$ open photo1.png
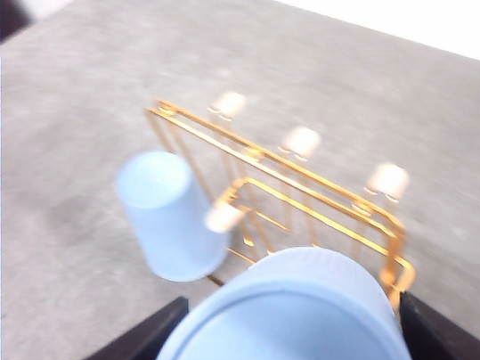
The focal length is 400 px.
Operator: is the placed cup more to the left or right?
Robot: left
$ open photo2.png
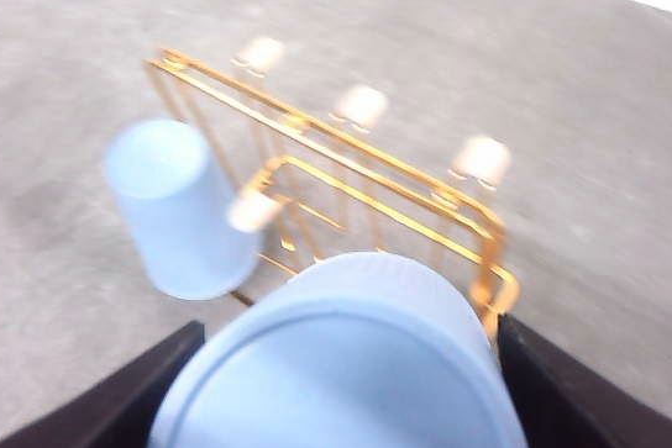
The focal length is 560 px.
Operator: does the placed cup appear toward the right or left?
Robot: left
